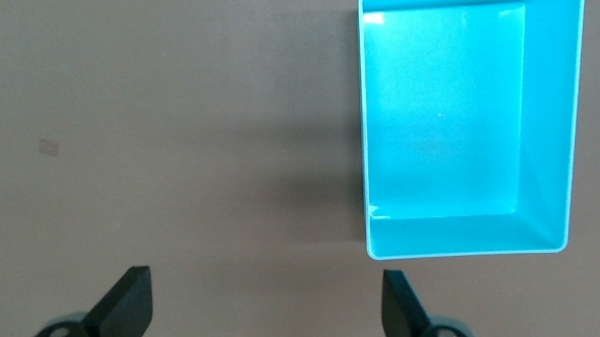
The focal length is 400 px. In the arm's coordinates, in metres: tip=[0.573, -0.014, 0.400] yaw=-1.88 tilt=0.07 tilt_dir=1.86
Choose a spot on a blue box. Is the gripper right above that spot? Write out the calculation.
Blue box: at (447, 125)
Going straight down, the gripper lands at: (301, 135)
Error right in the picture ≈ 0.205 m
Error up in the picture ≈ 0.013 m
Picture right, in the arm's axes = (cos(yaw), sin(yaw)) = (cos(-1.88), sin(-1.88)) = (-0.304, -0.953)
Picture up, in the arm's axes = (-sin(yaw), cos(yaw)) = (0.953, -0.304)
Move = error right · picture right + error up · picture up = 0.205 · (-0.304, -0.953) + 0.013 · (0.953, -0.304) = (-0.050, -0.199) m
Target = tip + move = (0.573, -0.014) + (-0.050, -0.199) = (0.523, -0.213) m
Distance to move = √((-0.050)² + (-0.199)²) = 0.205 m
Lined up (within 0.02 m)? 0.205 ≥ 0.02, so no
